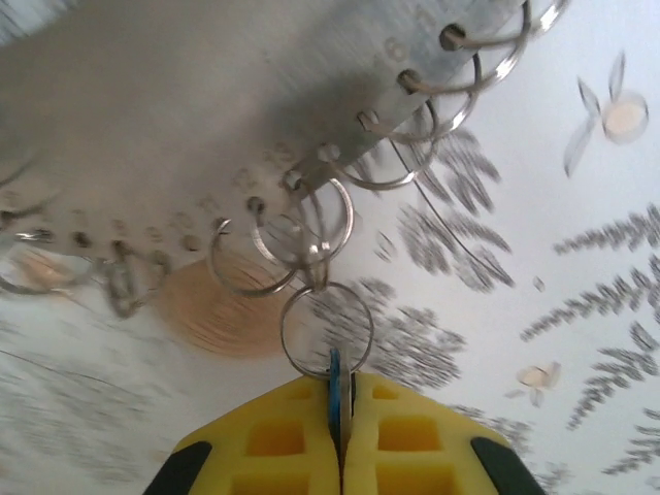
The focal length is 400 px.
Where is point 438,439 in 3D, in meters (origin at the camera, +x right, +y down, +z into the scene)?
(0.017, 0.031, 0.064)

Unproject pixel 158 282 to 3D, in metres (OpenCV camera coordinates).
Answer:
(-0.049, 0.009, 0.111)

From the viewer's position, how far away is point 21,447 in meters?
0.168

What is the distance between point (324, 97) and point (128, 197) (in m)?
0.054

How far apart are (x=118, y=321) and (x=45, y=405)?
6.3 cm

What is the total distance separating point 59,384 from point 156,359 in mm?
44

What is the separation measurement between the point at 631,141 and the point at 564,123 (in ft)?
0.046

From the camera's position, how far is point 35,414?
0.154 metres

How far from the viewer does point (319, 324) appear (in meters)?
0.113

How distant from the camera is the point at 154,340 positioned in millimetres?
124

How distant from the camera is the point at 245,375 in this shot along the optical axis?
5.06 inches

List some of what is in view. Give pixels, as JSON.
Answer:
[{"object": "blue key", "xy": [334, 366]}]

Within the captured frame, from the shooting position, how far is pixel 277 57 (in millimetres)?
78

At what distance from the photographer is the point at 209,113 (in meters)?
0.085

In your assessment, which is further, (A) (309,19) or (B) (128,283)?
(B) (128,283)

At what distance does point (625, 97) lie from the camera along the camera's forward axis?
0.246 feet

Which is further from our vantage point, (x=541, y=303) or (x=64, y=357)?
(x=64, y=357)

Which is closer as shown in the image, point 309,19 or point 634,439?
point 309,19
